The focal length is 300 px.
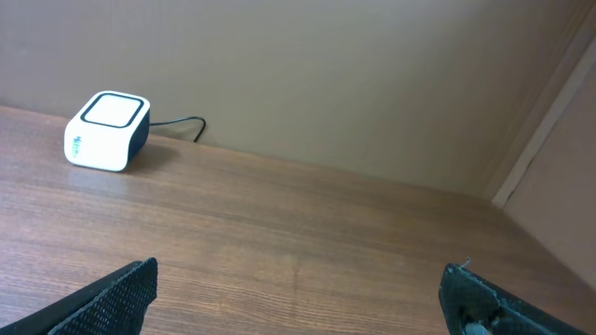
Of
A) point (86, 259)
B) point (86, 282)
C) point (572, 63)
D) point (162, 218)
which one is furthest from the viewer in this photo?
point (572, 63)

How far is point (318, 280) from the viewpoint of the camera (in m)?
0.35

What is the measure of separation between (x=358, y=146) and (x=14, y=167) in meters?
0.57

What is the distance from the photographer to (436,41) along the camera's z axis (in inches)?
21.96

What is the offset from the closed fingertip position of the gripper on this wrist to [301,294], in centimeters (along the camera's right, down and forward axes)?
(0.7, 10.5, 23.6)

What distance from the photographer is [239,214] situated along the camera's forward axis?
17.15 inches

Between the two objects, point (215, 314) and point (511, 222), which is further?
point (511, 222)

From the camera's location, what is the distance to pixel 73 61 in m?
0.55

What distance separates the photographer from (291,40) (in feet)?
1.79

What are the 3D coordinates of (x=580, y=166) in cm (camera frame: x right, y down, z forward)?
(52.1, -0.1, 54.6)

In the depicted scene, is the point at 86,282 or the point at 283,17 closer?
the point at 86,282

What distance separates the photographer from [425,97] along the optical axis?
60.2 centimetres

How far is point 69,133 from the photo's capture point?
17.05 inches

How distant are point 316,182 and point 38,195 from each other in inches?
16.42

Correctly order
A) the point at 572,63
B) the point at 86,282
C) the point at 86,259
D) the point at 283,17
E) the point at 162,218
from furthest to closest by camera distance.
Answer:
1. the point at 572,63
2. the point at 283,17
3. the point at 162,218
4. the point at 86,259
5. the point at 86,282

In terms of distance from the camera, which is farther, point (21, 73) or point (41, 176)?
point (21, 73)

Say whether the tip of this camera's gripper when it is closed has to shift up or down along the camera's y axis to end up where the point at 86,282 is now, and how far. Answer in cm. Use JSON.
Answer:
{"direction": "down", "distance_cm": 7.5}

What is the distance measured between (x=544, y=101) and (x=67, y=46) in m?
0.93

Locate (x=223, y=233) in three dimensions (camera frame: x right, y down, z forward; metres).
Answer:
(-0.093, 0.086, 0.392)

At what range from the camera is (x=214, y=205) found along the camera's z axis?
442 millimetres

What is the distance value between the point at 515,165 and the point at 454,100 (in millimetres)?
226

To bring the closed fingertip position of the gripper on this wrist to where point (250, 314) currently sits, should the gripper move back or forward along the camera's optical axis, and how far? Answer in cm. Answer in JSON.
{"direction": "forward", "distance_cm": 19.9}

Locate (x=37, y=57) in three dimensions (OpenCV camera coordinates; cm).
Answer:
(-46.9, -20.0, 54.5)

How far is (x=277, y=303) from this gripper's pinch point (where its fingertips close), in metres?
0.24

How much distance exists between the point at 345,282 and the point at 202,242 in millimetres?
179

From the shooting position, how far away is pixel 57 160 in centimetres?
45.1

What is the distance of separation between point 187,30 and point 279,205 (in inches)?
13.80
